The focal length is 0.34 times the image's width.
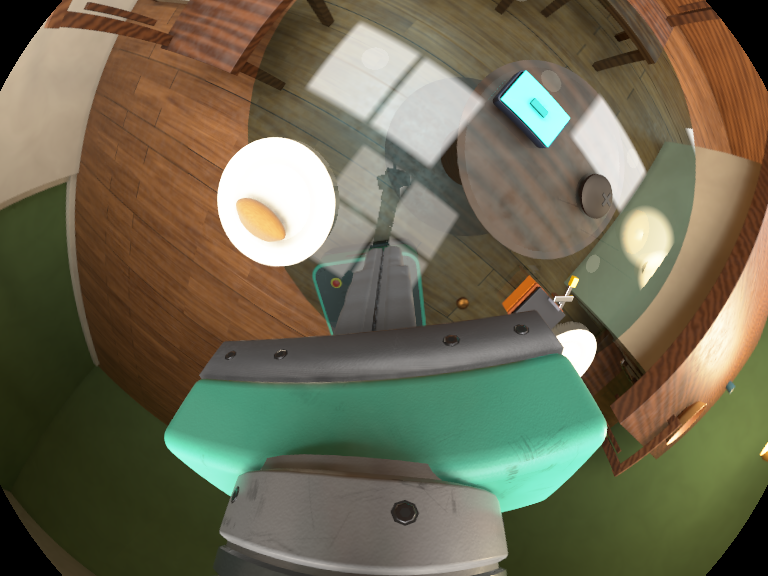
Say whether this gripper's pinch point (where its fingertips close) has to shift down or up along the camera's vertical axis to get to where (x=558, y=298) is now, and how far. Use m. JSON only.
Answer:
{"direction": "down", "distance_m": 0.039}

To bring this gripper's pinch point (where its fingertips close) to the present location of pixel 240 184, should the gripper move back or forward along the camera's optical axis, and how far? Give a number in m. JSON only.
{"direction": "forward", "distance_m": 0.252}

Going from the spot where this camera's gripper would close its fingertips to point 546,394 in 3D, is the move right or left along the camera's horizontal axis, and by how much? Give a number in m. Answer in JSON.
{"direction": "right", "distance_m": 0.033}

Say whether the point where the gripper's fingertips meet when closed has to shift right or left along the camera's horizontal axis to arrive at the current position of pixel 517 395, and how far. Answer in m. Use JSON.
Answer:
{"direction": "right", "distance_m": 0.027}

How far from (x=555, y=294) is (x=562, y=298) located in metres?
0.033

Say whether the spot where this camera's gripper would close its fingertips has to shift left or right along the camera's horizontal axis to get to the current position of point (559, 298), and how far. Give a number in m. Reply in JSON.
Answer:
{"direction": "right", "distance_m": 0.355}

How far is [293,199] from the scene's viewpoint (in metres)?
0.456

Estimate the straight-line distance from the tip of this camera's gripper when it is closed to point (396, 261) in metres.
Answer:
0.033

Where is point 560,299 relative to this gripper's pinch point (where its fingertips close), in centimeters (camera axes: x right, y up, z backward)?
(35.9, -4.1, -26.2)

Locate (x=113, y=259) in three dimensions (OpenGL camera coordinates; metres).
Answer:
(-2.368, 0.250, -1.380)

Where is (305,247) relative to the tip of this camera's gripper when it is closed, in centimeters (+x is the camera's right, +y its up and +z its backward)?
(-15.5, 6.2, -30.5)

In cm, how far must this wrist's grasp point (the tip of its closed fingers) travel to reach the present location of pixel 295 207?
35.4

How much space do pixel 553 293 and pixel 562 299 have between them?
3.7 cm

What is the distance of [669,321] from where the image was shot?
1.994 feet

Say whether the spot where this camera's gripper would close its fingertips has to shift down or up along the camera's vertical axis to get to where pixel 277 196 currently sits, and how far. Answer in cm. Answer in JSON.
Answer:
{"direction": "up", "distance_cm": 15.9}

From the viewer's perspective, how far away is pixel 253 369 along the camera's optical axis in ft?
0.224

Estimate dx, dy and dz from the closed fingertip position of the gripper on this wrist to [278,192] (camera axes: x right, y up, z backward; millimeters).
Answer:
(-204, 166, -264)

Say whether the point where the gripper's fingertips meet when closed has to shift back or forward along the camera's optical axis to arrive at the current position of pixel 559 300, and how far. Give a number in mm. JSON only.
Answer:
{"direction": "forward", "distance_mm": 263}

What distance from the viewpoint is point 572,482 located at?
7.491 feet

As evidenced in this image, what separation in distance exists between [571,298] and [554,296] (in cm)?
4.7
